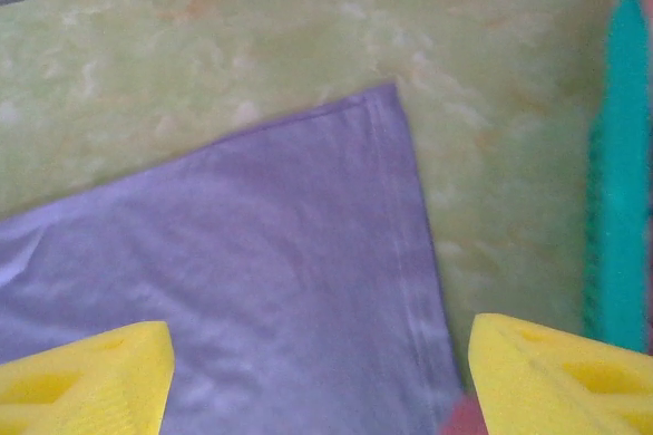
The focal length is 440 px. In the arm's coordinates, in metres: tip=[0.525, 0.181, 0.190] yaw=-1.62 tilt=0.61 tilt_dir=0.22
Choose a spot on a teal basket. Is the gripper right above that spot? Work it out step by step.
Teal basket: at (623, 177)
Going straight down, the gripper lands at: (373, 270)
Offset right in the picture ≈ 0.096 m
Offset up in the picture ≈ 0.039 m
Picture right, in the arm's axes = (cos(yaw), sin(yaw)) = (cos(-1.62), sin(-1.62)) = (-0.049, -0.999)
Picture up, in the arm's axes = (-sin(yaw), cos(yaw)) = (0.999, -0.049)
Move = offset right · picture right + offset up · picture up = 0.096 · (-0.049, -0.999) + 0.039 · (0.999, -0.049) = (0.034, -0.098) m
Target = tip + move = (0.525, 0.181) + (0.034, -0.098) = (0.559, 0.083) m
Length of the move = √(0.034² + (-0.098)²) = 0.104 m
Lined up (within 0.02 m)? 0.104 ≥ 0.02, so no
